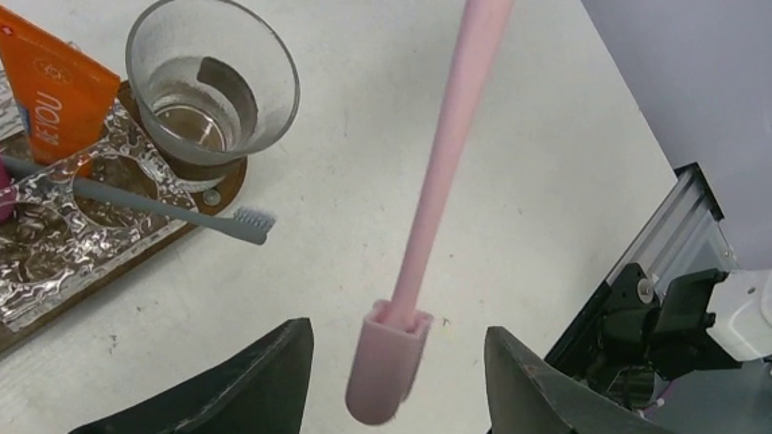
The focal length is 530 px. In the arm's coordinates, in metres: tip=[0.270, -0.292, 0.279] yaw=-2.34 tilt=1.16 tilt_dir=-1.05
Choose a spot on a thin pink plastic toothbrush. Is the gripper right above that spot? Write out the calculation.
Thin pink plastic toothbrush: pixel (394, 334)
Going straight down, the gripper lands at: (207, 359)
Error right in the image ≈ -0.013 m (as if seen from straight overhead; perspective puts the point's pixel right of the landing spot)
Error up in the image ≈ -0.002 m
Image right, in the arm's axes = (cos(yaw), sin(yaw)) = (cos(-2.34), sin(-2.34)) = (-0.696, -0.718)
Image up, in the arm's axes = (-sin(yaw), cos(yaw)) = (0.718, -0.696)
Move = error right × image right + error up × image up = -0.013 × (-0.696, -0.718) + (-0.002) × (0.718, -0.696) = (0.008, 0.011) m
New position = tip + move = (0.270, -0.292) + (0.008, 0.011) = (0.278, -0.281) m
Distance to move = √(0.008² + 0.011²) = 0.014 m
Lined up (within 0.02 m)? 0.014 < 0.02, so yes
